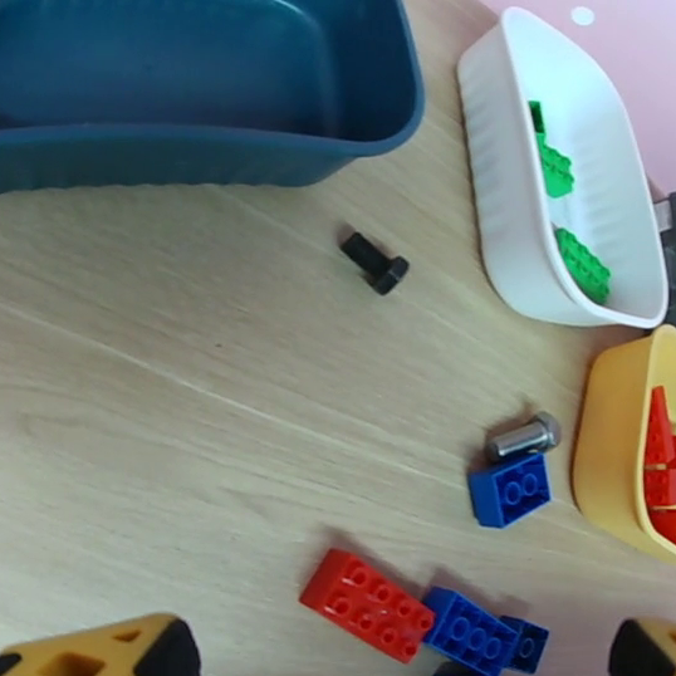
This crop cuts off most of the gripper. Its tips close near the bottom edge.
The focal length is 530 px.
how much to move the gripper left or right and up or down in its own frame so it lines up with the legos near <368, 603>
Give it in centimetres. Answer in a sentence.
In gripper coordinates, pointing the fingers straight at the legos near <368, 603> calls for a shift of 1.6 centimetres left and 10.9 centimetres down.
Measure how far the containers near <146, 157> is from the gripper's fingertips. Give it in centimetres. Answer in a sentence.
The separation between the fingertips and the containers near <146, 157> measures 18.6 centimetres.
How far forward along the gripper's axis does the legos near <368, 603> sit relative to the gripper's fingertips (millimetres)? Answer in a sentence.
Only counting the approach direction, the legos near <368, 603> is forward of the fingertip plane by 103 millimetres.
